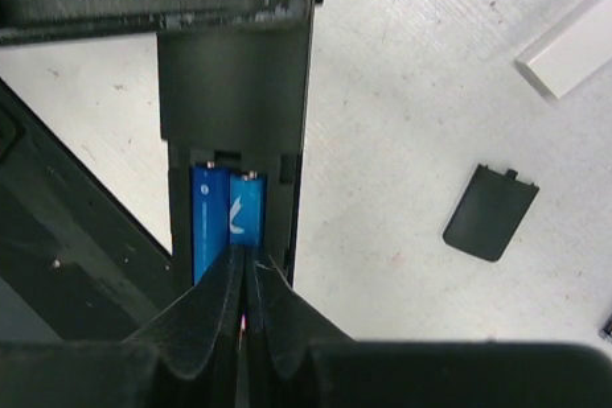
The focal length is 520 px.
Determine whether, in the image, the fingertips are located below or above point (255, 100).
below

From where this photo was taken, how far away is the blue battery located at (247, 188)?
about 13.7 cm

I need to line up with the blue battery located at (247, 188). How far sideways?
right: 0.2 cm

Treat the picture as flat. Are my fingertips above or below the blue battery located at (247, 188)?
below

